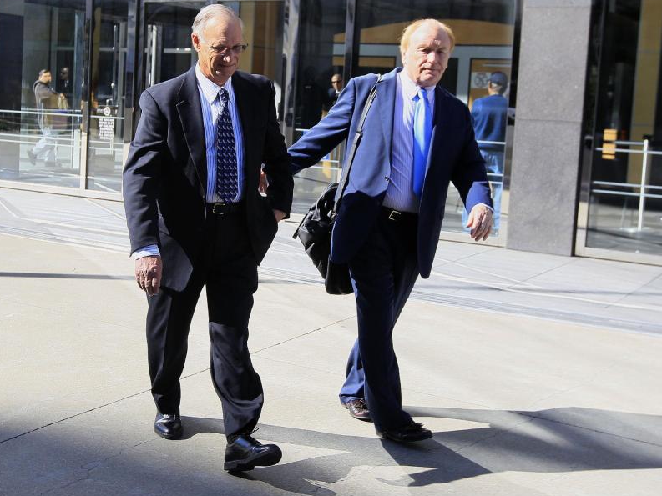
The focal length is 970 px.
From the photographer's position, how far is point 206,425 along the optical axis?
4.33 metres

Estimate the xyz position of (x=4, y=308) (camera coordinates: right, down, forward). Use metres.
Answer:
(-2.13, 0.39, 6.35)

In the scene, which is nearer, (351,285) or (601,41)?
(351,285)

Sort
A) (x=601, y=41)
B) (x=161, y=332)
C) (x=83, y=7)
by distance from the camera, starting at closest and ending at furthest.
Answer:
(x=161, y=332), (x=601, y=41), (x=83, y=7)

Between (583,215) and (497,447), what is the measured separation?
5778 mm

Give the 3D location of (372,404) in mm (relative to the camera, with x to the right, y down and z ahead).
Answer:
(179, 672, 4163)

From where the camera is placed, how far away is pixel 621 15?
387 inches

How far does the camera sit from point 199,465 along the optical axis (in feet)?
12.7

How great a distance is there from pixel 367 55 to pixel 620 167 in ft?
9.98

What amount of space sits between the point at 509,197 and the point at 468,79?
1409 millimetres

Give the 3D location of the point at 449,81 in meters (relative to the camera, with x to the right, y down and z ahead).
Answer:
(1.28, -1.80, 10.50)

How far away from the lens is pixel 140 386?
482cm

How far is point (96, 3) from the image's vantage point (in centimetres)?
1301

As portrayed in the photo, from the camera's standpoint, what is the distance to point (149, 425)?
4.28 meters

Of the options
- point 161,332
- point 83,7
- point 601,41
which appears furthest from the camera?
point 83,7

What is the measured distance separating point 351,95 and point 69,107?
9778 mm

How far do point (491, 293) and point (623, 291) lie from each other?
1.19 metres

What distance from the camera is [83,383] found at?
15.8 feet

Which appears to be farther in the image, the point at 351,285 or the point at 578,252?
the point at 578,252

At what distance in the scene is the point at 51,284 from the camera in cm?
717

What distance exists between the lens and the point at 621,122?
1072 cm

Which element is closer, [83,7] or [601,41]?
[601,41]

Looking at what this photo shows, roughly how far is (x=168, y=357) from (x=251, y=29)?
26.9 ft
